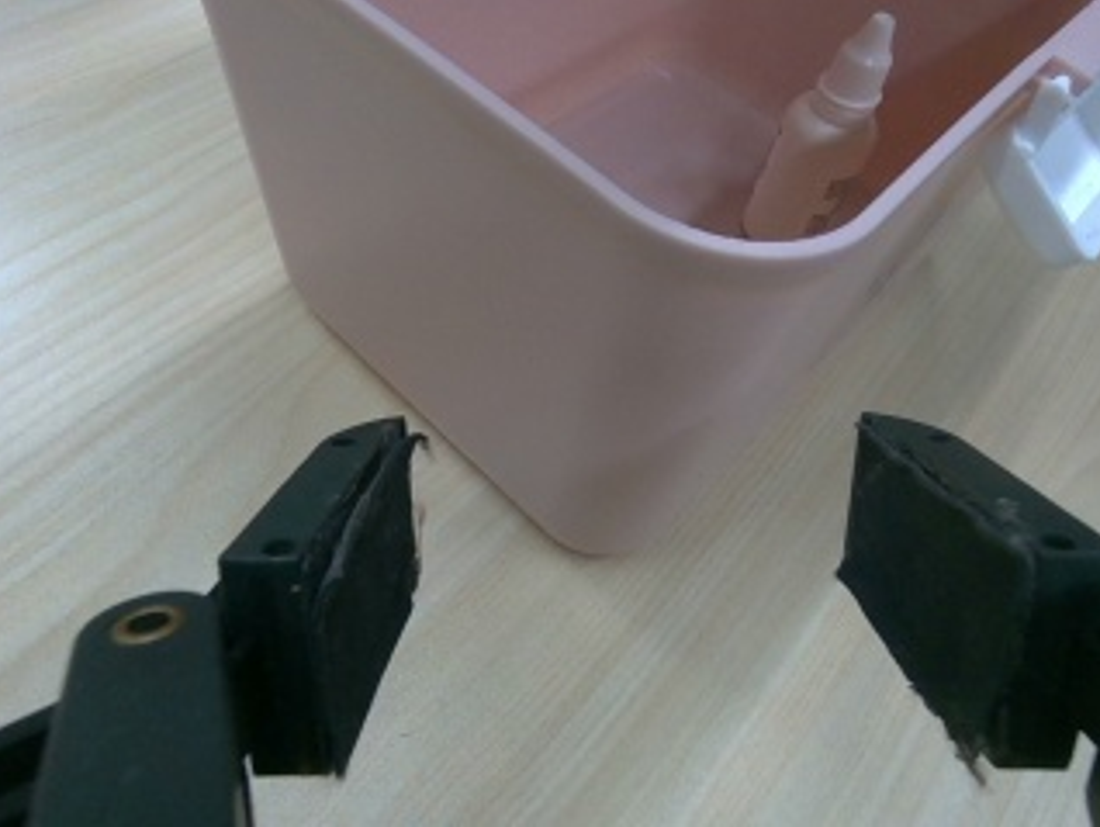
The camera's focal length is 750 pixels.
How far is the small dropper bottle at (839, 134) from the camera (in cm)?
23.9
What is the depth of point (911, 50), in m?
0.260
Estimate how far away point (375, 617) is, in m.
0.084
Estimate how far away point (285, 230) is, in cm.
20.7
